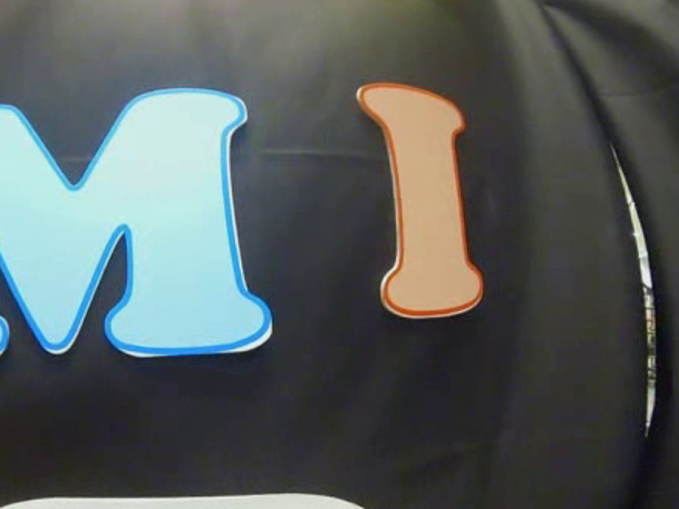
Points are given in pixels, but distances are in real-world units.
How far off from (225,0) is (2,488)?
67.6 centimetres

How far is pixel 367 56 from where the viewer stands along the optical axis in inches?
22.79

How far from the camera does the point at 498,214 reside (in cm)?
60.9

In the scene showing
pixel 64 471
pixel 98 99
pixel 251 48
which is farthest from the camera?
pixel 251 48

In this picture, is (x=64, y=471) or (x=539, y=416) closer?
(x=64, y=471)

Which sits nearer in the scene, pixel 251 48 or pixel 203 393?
pixel 203 393

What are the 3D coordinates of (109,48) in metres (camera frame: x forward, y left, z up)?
(0.464, 0.223, 0.272)

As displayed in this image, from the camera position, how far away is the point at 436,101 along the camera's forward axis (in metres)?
0.594

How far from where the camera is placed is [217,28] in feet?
1.703

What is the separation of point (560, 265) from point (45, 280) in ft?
1.983

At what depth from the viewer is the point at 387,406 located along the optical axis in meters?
0.504

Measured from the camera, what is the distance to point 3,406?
0.336m

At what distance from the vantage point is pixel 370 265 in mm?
507

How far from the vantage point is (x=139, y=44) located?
478 mm

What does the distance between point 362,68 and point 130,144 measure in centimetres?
30.1

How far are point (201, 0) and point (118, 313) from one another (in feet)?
1.475

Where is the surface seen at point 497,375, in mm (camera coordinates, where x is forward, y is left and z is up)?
(581, -205, -154)

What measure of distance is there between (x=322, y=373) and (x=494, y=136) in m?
0.419

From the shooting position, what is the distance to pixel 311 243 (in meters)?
0.478

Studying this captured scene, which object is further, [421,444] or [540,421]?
[540,421]

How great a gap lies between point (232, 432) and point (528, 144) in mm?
566

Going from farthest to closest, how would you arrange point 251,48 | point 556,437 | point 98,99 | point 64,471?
1. point 556,437
2. point 251,48
3. point 98,99
4. point 64,471

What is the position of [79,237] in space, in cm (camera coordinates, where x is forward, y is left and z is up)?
(38.2, 21.9, 2.3)
